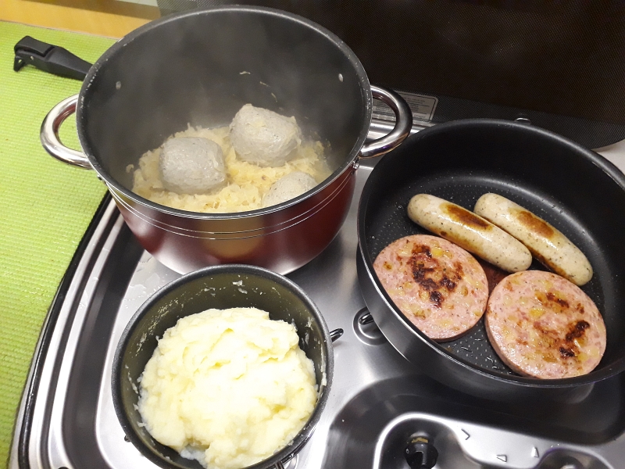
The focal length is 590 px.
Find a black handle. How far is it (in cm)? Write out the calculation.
Pixel: (49, 59)
Endpoints: (14, 48), (88, 70)
Span in pixels = √((88 - 14)² + (70 - 48)²) = 77 px
Physical span ≈ 8.3 cm
Distance = focal length × physical span / span in pixels = 590 × 8.3 / 77 = 63.6 cm
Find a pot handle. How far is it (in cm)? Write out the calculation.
Pixel: (396, 130)
Endpoints: (381, 154), (398, 94)
Span in pixels = √((398 - 381)² + (154 - 94)²) = 62 px
Physical span ≈ 4.7 cm
Distance = focal length × physical span / span in pixels = 590 × 4.7 / 62 = 44.7 cm
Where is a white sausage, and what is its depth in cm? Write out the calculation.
Pixel: (469, 231)
Endpoints: (411, 200), (530, 263)
Span in pixels = √((530 - 411)² + (263 - 200)²) = 135 px
Physical span ≈ 12.0 cm
Distance = focal length × physical span / span in pixels = 590 × 12.0 / 135 = 52.4 cm
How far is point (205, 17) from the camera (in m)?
0.482
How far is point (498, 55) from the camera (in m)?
0.513
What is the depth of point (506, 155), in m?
0.569
